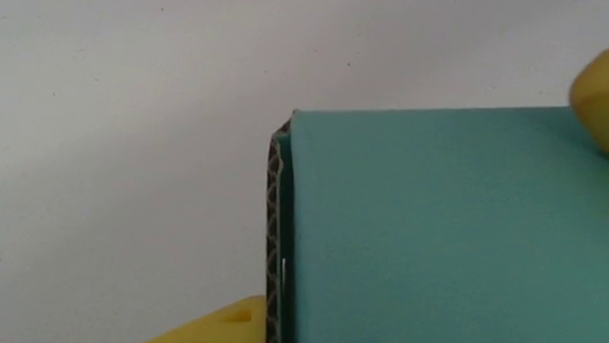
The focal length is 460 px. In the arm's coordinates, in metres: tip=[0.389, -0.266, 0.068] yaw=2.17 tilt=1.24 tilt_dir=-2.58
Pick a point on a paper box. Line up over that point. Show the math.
Paper box: at (462, 268)
Going straight down, the gripper lands at: (282, 320)
Gap right in the image: about 0.025 m
Gap up in the image: about -0.005 m (measured in the arm's xy plane; from this camera angle, the point appears above the landing spot)
Image right, in the arm's axes = (cos(yaw), sin(yaw)) = (cos(2.17), sin(2.17)) = (-0.564, 0.826)
Image up, in the arm's axes = (-sin(yaw), cos(yaw)) = (-0.826, -0.564)
Move = gap right * image right + gap up * image up = 0.025 * (-0.564, 0.826) + (-0.005) * (-0.826, -0.564) = (-0.010, 0.023) m
Target = tip + move = (0.389, -0.266) + (-0.010, 0.023) = (0.379, -0.243) m
Distance to move = sqrt((-0.010)^2 + 0.023^2) = 0.025 m
Already lined up (within 0.02 m)? 0.025 >= 0.02, so no
